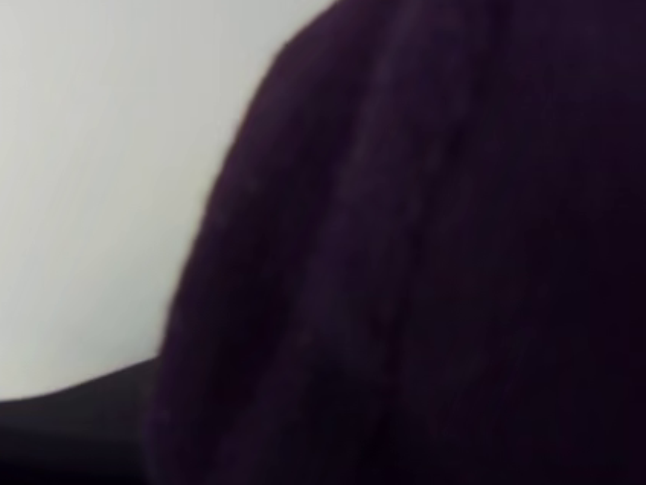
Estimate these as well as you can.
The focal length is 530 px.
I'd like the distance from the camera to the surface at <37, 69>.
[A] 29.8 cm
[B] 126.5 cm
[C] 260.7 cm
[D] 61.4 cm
[A] 29.8 cm
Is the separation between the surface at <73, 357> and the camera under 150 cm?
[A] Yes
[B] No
[A] Yes
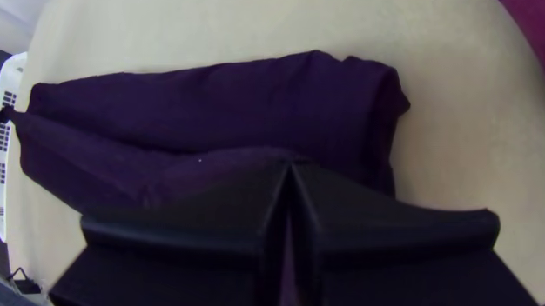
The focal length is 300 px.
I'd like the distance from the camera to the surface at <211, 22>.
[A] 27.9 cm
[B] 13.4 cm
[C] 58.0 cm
[A] 27.9 cm
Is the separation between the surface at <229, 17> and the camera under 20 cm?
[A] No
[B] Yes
[A] No
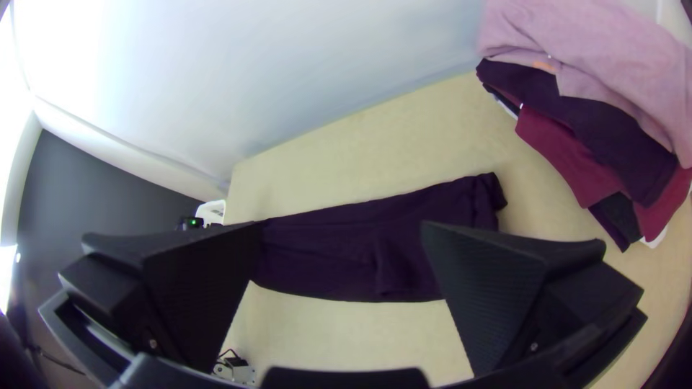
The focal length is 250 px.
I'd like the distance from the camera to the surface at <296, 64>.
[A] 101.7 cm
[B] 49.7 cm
[B] 49.7 cm
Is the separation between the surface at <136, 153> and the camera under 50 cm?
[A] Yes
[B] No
[B] No
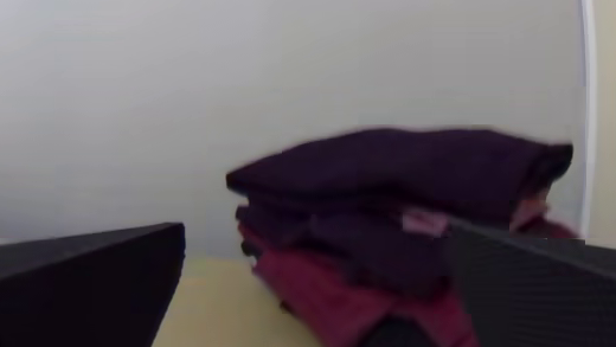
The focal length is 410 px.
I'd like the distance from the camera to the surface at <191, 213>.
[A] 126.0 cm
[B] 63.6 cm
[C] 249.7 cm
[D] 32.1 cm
[B] 63.6 cm
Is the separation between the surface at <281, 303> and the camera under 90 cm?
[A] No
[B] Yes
[B] Yes
